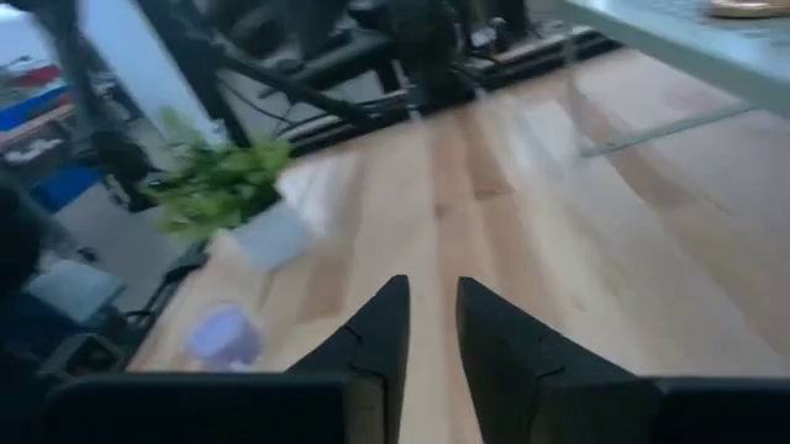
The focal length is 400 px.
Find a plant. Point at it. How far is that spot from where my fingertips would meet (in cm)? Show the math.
Where the fingertips would meet: at (433, 293), depth ≈ 10.9 cm
Plant: at (212, 195), depth ≈ 35.4 cm
Forward = object depth - fingertip depth = 35.4 - 10.9 = 24.5 cm
Right of the fingertips ≈ -17.1 cm
Down from the fingertips ≈ -4.4 cm
Straight-line distance = sqrt(forward^2 + right^2 + down^2) = sqrt(24.5^2 + (-17.1)^2 + (-4.4)^2) = 30.2 cm
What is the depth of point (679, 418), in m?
0.036
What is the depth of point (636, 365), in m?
0.228
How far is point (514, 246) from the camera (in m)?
0.342
